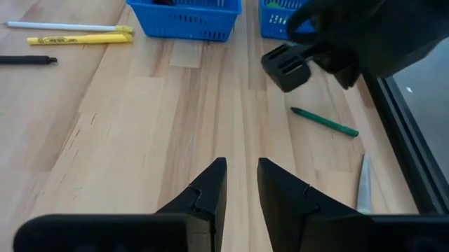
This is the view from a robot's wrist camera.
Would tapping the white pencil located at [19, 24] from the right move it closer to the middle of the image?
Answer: No
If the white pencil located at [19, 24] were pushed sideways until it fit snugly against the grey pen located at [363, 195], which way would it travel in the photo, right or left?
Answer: Right
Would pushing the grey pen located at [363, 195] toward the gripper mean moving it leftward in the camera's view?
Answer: Yes
